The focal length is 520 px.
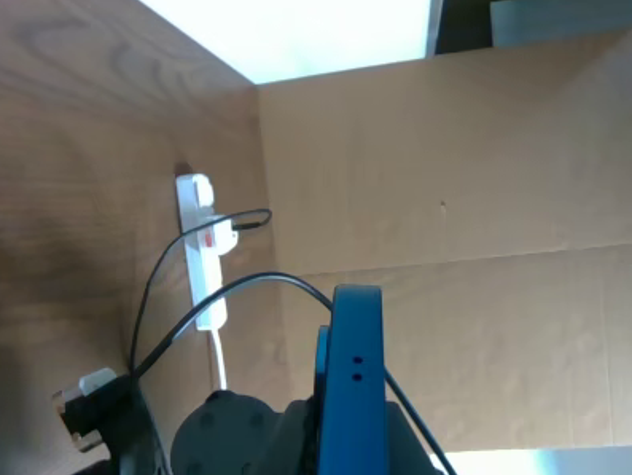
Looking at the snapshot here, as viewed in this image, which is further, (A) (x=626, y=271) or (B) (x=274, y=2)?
(A) (x=626, y=271)

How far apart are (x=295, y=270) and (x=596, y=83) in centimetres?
68.8

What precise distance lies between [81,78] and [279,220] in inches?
24.07

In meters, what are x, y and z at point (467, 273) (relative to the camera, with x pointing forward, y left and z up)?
(1.011, -0.301, -0.071)

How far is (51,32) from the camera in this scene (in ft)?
1.54

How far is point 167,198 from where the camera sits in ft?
2.16

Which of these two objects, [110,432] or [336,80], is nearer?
[110,432]

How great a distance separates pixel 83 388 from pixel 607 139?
967 millimetres

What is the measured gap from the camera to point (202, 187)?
2.266ft

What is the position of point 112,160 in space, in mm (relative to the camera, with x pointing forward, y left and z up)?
(546, 208, 79)

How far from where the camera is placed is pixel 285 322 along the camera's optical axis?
1101 millimetres

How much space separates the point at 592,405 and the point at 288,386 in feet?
2.03

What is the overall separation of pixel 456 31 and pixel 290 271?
58.5 cm

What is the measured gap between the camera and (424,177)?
1019mm

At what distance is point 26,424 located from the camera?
1.293ft

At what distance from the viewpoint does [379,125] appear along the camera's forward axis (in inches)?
40.69

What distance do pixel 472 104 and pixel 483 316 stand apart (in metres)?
0.42

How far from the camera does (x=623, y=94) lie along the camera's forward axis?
0.93 metres

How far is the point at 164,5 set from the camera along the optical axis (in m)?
0.66

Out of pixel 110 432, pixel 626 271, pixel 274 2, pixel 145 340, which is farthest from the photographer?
pixel 626 271

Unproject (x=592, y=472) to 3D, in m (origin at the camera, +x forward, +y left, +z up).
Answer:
(3.253, -1.826, -1.550)

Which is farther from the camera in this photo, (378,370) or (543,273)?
(543,273)

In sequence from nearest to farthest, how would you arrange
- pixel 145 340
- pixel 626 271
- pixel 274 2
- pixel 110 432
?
pixel 110 432 < pixel 145 340 < pixel 274 2 < pixel 626 271
